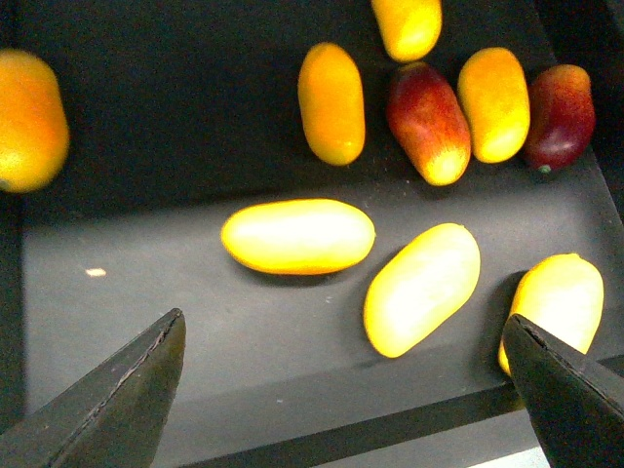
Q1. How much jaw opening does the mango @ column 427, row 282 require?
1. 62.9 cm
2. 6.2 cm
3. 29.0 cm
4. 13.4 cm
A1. 2. 6.2 cm

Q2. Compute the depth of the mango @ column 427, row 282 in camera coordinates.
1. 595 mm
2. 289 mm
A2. 2. 289 mm

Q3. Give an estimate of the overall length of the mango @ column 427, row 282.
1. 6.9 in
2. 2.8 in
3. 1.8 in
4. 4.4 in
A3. 4. 4.4 in

